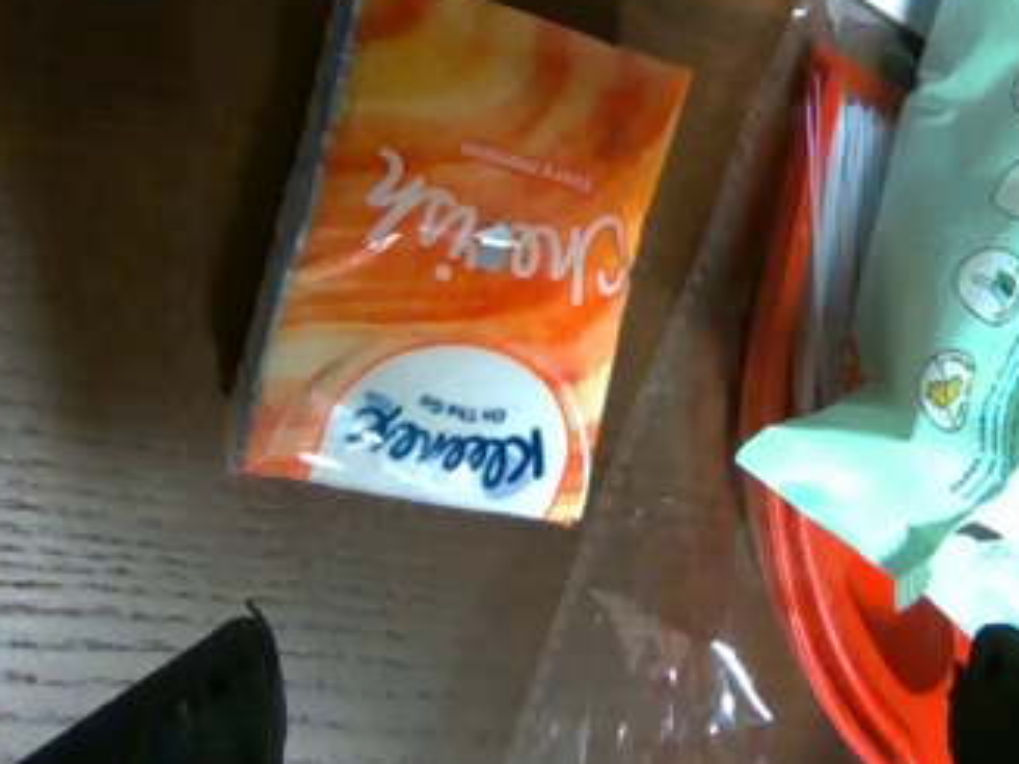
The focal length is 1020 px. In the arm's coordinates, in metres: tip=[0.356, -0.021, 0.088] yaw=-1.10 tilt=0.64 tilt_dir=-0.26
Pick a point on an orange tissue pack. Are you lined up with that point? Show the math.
Orange tissue pack: at (490, 126)
Where the gripper would land, going straight down: (378, 510)
Offset right in the image ≈ 0.005 m
Offset up in the image ≈ 0.061 m
Image right, in the arm's axes = (cos(yaw), sin(yaw)) = (cos(-1.10), sin(-1.10)) = (0.454, -0.891)
Image up, in the arm's axes = (-sin(yaw), cos(yaw)) = (0.891, 0.454)
Move = offset right * image right + offset up * image up = 0.005 * (0.454, -0.891) + 0.061 * (0.891, 0.454) = (0.057, 0.023) m
Target = tip + move = (0.356, -0.021) + (0.057, 0.023) = (0.413, 0.002) m
Distance to move = sqrt(0.057^2 + 0.023^2) = 0.061 m
Lined up (within 0.02 m)? 0.061 >= 0.02, so no
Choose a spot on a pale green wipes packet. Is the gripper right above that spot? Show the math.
Pale green wipes packet: at (955, 469)
Where the gripper would land, going straight down: (378, 510)
Offset right in the image ≈ 0.080 m
Offset up in the image ≈ 0.011 m
Image right, in the arm's axes = (cos(yaw), sin(yaw)) = (cos(-1.10), sin(-1.10)) = (0.454, -0.891)
Image up, in the arm's axes = (-sin(yaw), cos(yaw)) = (0.891, 0.454)
Move = offset right * image right + offset up * image up = 0.080 * (0.454, -0.891) + 0.011 * (0.891, 0.454) = (0.046, -0.066) m
Target = tip + move = (0.356, -0.021) + (0.046, -0.066) = (0.402, -0.087) m
Distance to move = sqrt(0.046^2 + (-0.066)^2) = 0.080 m
Lined up (within 0.02 m)? 0.080 >= 0.02, so no
